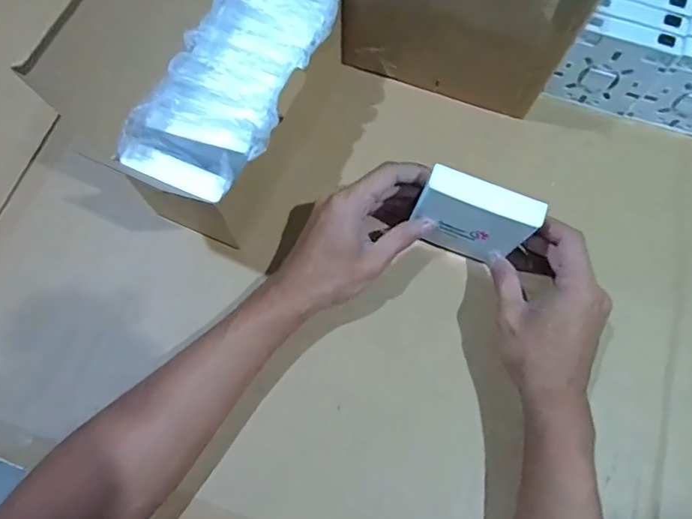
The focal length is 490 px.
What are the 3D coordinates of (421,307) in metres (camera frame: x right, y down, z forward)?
(0.065, 0.042, 0.431)

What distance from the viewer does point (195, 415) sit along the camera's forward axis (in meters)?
0.348

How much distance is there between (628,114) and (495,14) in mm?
191

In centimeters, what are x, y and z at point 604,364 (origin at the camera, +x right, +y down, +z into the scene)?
(21.6, 8.8, 42.3)

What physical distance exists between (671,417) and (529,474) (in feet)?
0.471

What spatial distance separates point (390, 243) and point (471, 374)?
12.8cm

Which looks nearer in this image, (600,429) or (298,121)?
(600,429)

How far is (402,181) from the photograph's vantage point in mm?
386

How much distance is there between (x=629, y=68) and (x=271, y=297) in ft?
1.209

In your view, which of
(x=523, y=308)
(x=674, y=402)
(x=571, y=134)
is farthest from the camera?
(x=571, y=134)

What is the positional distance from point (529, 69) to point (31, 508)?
0.488 metres

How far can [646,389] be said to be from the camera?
412mm

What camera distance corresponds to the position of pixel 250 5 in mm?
392

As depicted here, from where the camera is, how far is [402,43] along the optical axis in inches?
18.21

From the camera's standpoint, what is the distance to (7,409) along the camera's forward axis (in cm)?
39.5

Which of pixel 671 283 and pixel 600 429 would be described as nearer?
pixel 600 429

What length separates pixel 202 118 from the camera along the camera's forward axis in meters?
0.371

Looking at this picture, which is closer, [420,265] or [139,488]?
[139,488]

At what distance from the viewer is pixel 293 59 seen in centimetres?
38.4

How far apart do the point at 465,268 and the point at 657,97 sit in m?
0.240

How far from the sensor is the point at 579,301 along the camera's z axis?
0.350m

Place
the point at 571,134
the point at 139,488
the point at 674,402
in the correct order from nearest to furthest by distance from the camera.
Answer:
1. the point at 139,488
2. the point at 674,402
3. the point at 571,134

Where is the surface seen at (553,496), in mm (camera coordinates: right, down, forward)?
(136, 156, 332)
